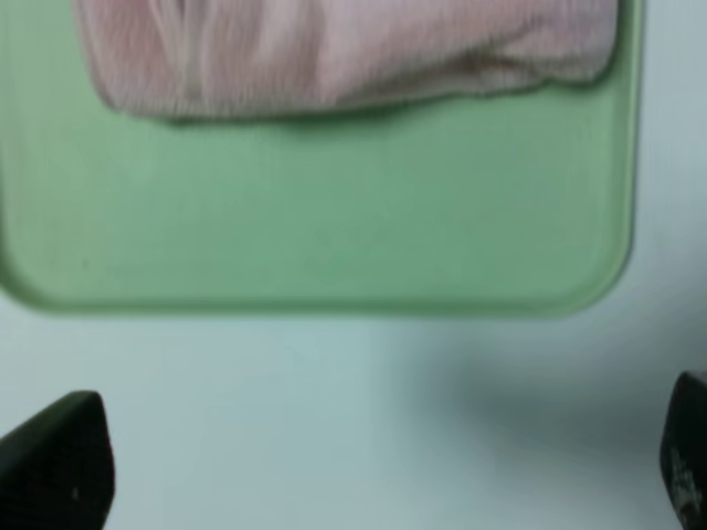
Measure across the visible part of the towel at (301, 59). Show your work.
True span ~ 20.0 cm
Edges: (86, 59), (609, 59)
Apparent span = 609 - 86 = 523 px
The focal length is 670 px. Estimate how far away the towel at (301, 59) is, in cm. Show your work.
Depth = focal length * true span / apparent span = 670 * 20.0 / 523 = 25.6 cm
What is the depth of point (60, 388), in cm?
31.4
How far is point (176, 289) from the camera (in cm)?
29.6
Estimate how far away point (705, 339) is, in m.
0.274
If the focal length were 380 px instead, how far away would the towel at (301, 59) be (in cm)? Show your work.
Depth = focal length * true span / apparent span = 380 * 20.0 / 523 = 14.5 cm
